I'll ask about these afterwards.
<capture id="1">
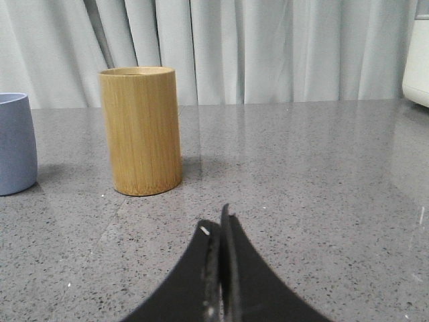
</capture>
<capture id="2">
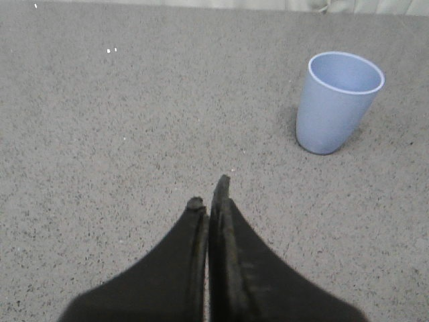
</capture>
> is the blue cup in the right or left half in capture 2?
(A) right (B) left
(A) right
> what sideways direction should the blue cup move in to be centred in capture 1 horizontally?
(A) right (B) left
(A) right
